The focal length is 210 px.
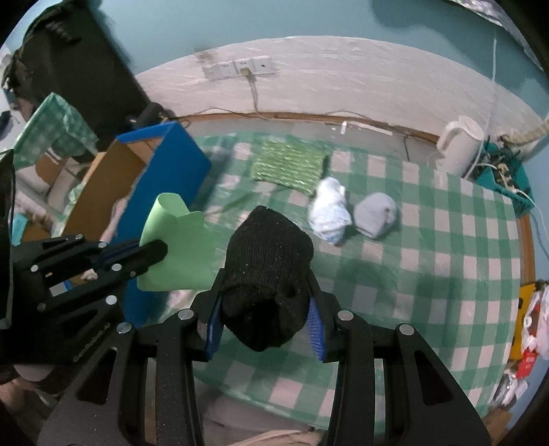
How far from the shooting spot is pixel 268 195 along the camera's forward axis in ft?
1.050

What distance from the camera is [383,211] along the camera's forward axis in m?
0.226

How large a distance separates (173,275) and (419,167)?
1.207 feet

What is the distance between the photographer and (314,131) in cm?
85.4

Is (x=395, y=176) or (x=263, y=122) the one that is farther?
(x=263, y=122)

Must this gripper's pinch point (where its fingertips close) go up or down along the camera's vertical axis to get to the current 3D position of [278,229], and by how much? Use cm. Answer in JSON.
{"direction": "up", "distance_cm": 3.3}

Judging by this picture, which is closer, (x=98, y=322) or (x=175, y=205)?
(x=98, y=322)

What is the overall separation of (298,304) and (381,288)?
0.684 ft

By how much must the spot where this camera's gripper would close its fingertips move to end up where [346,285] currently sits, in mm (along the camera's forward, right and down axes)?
(123, 104, 45)

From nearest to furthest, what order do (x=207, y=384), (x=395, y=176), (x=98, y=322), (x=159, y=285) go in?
(x=98, y=322)
(x=159, y=285)
(x=207, y=384)
(x=395, y=176)

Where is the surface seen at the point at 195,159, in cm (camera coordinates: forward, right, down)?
(32.2, -11.3, -10.2)

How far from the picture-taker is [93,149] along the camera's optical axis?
2.257 feet

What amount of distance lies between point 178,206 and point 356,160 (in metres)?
0.271

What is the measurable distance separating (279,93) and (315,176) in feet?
2.335

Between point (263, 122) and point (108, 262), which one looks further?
point (263, 122)

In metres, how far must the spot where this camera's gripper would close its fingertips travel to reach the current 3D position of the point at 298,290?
0.041

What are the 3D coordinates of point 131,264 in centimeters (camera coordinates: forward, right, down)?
(12.2, -9.2, 2.9)

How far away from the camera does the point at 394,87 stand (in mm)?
571

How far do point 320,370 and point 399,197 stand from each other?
264mm

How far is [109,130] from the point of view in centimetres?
84.9

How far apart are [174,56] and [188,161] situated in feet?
2.812

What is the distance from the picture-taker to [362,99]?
27.11 inches

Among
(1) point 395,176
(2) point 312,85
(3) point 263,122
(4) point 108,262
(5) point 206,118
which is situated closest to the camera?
(4) point 108,262

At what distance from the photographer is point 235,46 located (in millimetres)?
629

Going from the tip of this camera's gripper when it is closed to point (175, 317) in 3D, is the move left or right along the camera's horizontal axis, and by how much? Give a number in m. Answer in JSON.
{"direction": "left", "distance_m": 0.037}

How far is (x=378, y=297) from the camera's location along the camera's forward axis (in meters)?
0.235

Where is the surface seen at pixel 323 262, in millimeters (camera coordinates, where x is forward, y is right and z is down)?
(271, 77, 54)
